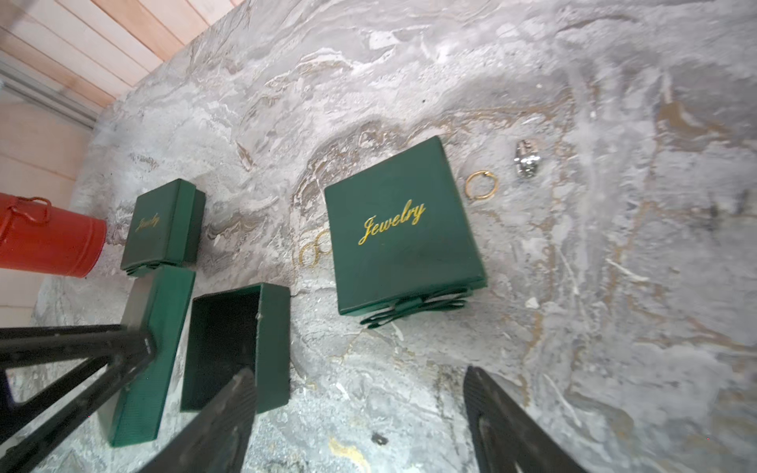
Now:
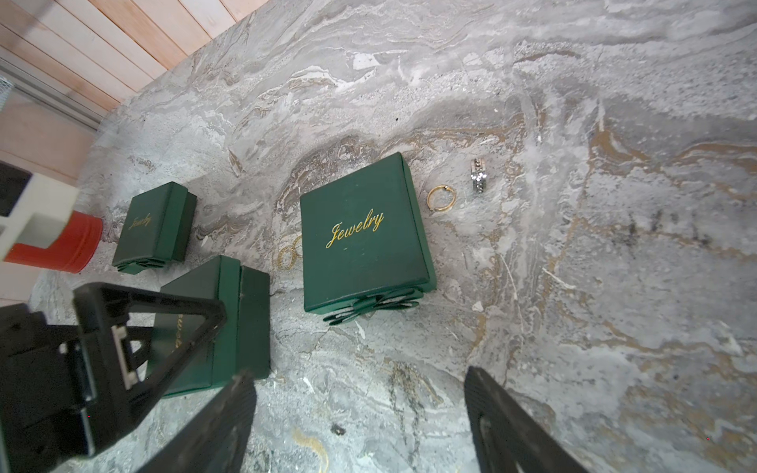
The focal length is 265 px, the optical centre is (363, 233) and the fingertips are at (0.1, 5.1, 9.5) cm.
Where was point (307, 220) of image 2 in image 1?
[335, 215]
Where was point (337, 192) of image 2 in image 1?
[368, 183]
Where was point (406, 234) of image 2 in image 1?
[452, 227]
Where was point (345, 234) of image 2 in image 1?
[380, 229]
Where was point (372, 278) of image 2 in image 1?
[416, 277]
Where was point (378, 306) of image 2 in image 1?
[424, 306]
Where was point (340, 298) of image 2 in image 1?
[380, 299]
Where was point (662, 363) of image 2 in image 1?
out of view
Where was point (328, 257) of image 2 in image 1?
[362, 254]
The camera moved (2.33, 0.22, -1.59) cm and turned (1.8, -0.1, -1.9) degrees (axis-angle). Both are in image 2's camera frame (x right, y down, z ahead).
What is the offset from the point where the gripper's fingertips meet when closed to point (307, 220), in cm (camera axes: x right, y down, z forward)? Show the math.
Same point in image 1: (335, 215)
Lens distortion: small
Without the rotation = (335, 215) rotated by (-1.8, 0.1, 1.9) degrees = (336, 222)
Parallax in x = 336 - 307 = 29 px
Pixels from centre = 336 - 363 = -27 px
Depth = (focal length * move right - pixels from centre * move ahead) / parallax = (265 * 2.33 - (-27) * (-1.59)) / 29 = (617.45 - 42.93) / 29 = 574.52 / 29 = 19.8 cm
Right of the camera = (x - centre x) * depth / focal length = (307 - 363) * 19.8 / 265 = -4.2 cm
Down from the camera = (y - centre y) * depth / focal length = (220 - 233) * 19.8 / 265 = -1.0 cm
Offset = (right, down, depth) - fingertips = (-4.2, -1.0, 19.8) - (0.1, 5.1, 9.5) = (-4.3, -6.1, 10.3) cm
Between the fingers? no
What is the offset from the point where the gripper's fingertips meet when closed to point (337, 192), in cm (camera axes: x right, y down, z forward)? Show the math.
Same point in image 1: (368, 183)
Lens distortion: small
Without the rotation = (368, 183) rotated by (-1.8, 0.1, 1.9) degrees = (370, 192)
Parallax in x = 370 - 337 = 33 px
Pixels from centre = 370 - 363 = 7 px
Depth = (focal length * move right - pixels from centre * move ahead) / parallax = (265 * 2.33 - 7 * (-1.59)) / 33 = (617.45 - (-11.13)) / 33 = 628.58 / 33 = 19.0 cm
Right of the camera ~ -1.8 cm
Down from the camera ~ -2.7 cm
Offset = (right, down, depth) - fingertips = (-1.8, -2.7, 19.0) - (0.1, 5.1, 9.5) = (-1.9, -7.8, 9.5) cm
Between the fingers? no
